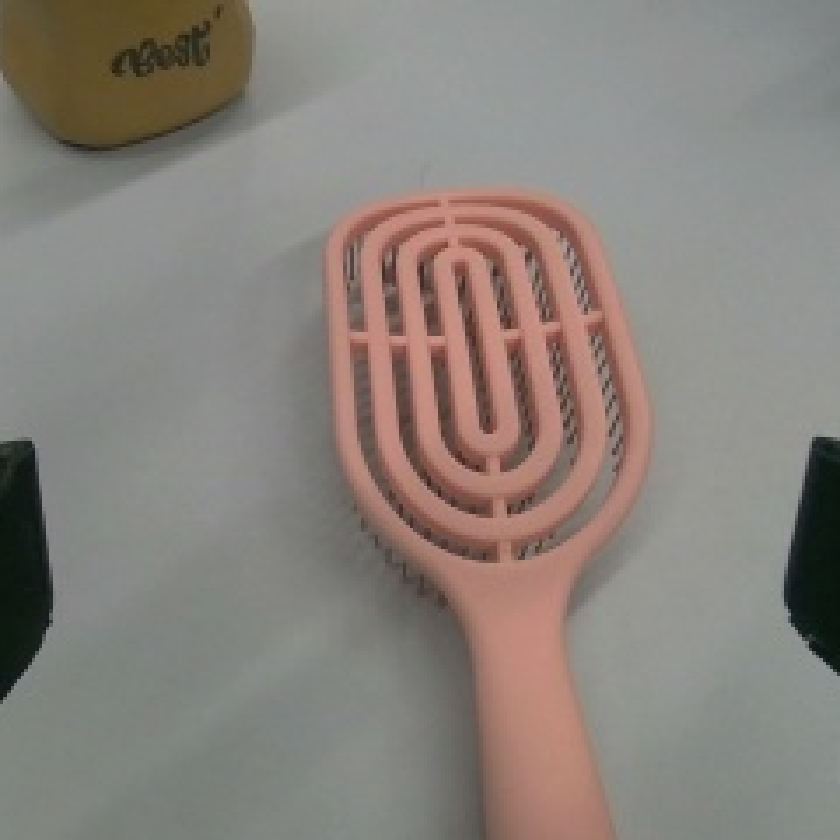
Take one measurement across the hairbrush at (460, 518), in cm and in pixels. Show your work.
True span ≈ 5.9 cm
Edge pixels: (365, 523), (627, 510)
Span in the image = √((627 − 365)² + (523 − 510)²) = 262 px
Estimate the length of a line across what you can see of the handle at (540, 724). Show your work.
True span ≈ 2.0 cm
Edge pixels: (482, 732), (582, 719)
Span in the image = √((582 − 482)² + (732 − 719)²) = 101 px
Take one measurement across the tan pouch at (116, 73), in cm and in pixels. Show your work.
True span ≈ 7.9 cm
Edge pixels: (5, 73), (250, 73)
Span in the image = 250 − 5 = 245 px
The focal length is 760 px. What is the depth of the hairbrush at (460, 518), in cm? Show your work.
Depth = focal length × true span ÷ span in the image = 760 × 5.9 ÷ 262 = 17.1 cm
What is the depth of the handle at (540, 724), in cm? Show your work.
Depth = focal length × true span ÷ span in the image = 760 × 2.0 ÷ 101 = 15.0 cm
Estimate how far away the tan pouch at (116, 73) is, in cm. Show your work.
Depth = focal length × true span ÷ span in the image = 760 × 7.9 ÷ 245 = 24.5 cm
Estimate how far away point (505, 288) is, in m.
0.197
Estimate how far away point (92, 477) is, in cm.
19.8
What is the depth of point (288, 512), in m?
0.197
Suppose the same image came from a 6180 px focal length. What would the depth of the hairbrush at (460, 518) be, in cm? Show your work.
Depth = focal length × true span ÷ span in the image = 6180 × 5.9 ÷ 262 = 139.2 cm
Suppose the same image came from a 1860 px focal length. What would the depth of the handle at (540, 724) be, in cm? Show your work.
Depth = focal length × true span ÷ span in the image = 1860 × 2.0 ÷ 101 = 36.8 cm
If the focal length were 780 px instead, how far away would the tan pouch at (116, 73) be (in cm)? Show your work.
Depth = focal length × true span ÷ span in the image = 780 × 7.9 ÷ 245 = 25.2 cm
